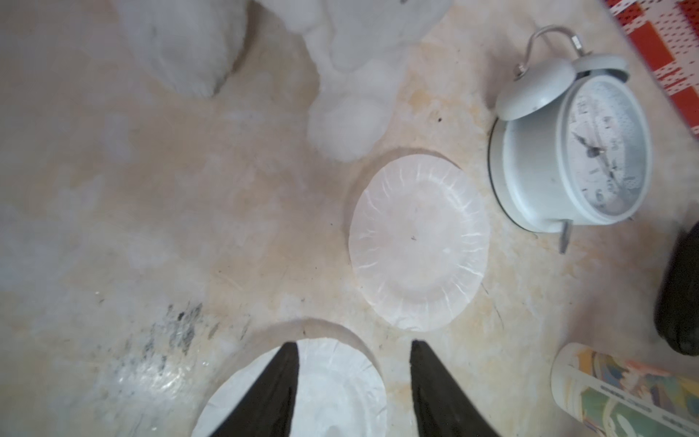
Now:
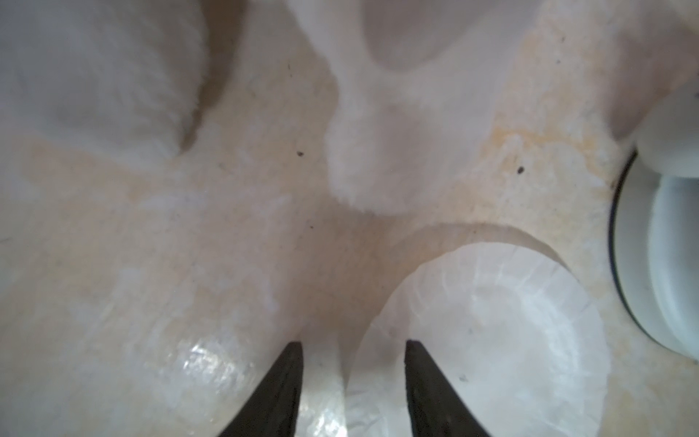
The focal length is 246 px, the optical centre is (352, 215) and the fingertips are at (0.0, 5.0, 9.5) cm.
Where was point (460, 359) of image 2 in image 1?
[411, 226]
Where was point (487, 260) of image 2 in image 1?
[423, 165]
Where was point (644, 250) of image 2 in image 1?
[501, 163]
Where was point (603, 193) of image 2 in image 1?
[483, 137]
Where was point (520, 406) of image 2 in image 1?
[445, 257]
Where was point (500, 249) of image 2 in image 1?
[430, 159]
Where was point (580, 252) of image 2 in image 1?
[473, 169]
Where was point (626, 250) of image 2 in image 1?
[495, 168]
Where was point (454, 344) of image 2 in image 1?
[407, 217]
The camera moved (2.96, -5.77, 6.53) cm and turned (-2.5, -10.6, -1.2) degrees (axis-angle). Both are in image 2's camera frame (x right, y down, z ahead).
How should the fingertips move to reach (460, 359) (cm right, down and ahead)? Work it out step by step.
Same point in image 1: (411, 226)
Lens distortion: small
With the camera's turn undone = (411, 226) rotated by (2.5, 10.6, 1.2) degrees = (462, 217)
Shift in y = 217 − 359 = -142 px
Pixels from centre = 217 − 215 = 2 px
Depth = (focal length × move down − pixels from centre × move ahead) / shift = (246 × (-5.77) − 2 × 6.53) / (-142) = (-1419.42 − 13.06) / (-142) = -1432.48 / (-142) = 10.1 cm
Right of the camera ≈ 4.4 cm
Down from the camera ≈ 5.5 cm
From the fingertips = (right, down, depth) − fingertips = (4.4, 5.5, 10.1) − (0.0, 5.0, 9.5) = (4.4, 0.5, 0.6) cm
Between the fingers? maybe
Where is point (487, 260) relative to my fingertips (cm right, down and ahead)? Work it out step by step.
Same point in image 1: (423, 165)
Lens distortion: small, but non-square pixels can throw off triangulation
Depth ≈ 10.0 cm
Right of the camera = (x − centre x) × depth / focal length = (487 − 352) × 10.0 / 246 = 5.5 cm
Down from the camera = (y − centre y) × depth / focal length = (260 − 215) × 10.0 / 246 = 1.8 cm
From the fingertips = (right, down, depth) − fingertips = (5.5, 1.8, 10.0) − (0.0, 5.0, 9.5) = (5.5, -3.2, 0.5) cm
Between the fingers? no
